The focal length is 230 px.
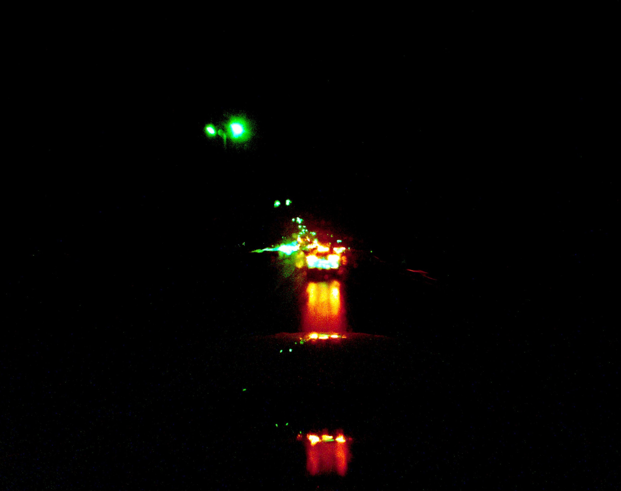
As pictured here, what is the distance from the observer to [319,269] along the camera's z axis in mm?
11575

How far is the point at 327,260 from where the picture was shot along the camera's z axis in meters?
11.6

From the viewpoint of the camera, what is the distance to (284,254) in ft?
133

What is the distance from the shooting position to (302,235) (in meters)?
77.4

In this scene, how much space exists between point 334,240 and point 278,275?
6228 centimetres

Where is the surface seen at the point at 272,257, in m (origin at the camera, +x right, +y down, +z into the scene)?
(-5.60, 1.69, 30.62)

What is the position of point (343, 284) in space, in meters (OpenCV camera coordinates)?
(1.11, 1.56, 9.06)

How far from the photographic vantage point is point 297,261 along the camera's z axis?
3035 inches

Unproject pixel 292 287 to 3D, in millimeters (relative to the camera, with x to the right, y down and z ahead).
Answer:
(-815, 1574, 8474)

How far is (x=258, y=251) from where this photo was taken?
26205 mm

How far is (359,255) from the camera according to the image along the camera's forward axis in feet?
102

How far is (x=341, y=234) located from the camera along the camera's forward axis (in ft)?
242

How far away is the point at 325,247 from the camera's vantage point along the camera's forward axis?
1193cm

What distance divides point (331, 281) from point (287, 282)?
267cm
